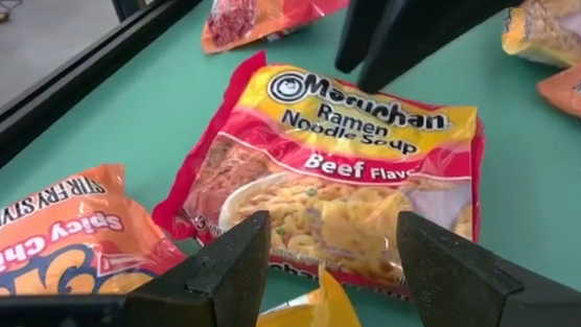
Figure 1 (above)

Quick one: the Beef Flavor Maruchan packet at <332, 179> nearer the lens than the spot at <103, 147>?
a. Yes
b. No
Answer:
a
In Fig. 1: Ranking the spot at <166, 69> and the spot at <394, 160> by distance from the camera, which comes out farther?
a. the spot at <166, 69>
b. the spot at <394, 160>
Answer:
a
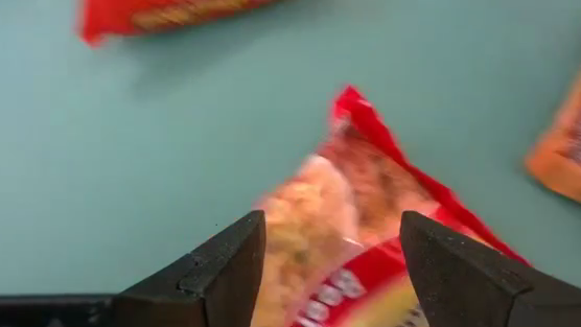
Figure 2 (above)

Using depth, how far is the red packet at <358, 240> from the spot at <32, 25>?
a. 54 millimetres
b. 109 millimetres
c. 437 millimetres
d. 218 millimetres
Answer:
d
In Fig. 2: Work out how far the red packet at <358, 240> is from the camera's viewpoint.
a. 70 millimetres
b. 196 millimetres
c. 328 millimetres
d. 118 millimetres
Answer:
d
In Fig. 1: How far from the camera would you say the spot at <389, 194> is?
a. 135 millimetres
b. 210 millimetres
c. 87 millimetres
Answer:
a
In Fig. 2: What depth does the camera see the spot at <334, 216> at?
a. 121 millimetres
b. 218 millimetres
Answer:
a
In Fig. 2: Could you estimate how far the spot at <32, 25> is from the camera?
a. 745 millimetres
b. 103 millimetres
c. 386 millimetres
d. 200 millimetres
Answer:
d
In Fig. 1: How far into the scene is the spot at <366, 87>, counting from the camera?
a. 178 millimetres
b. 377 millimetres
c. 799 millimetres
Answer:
a
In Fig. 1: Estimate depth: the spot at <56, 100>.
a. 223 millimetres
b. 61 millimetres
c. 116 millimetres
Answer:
a
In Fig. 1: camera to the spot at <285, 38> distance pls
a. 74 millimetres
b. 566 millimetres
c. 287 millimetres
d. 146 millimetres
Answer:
c
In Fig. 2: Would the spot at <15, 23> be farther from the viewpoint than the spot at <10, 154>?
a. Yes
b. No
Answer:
a
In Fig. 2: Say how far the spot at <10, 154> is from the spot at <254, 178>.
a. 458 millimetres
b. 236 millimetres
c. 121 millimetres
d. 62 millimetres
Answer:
c
